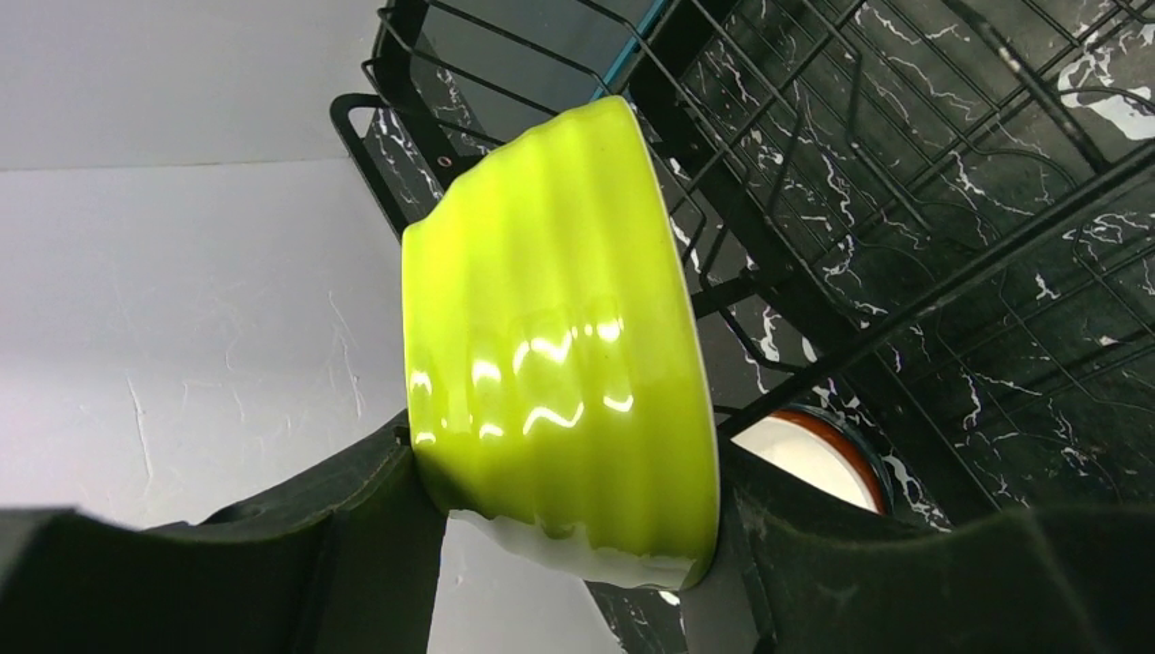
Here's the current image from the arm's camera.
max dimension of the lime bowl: 83 mm
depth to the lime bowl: 93 mm
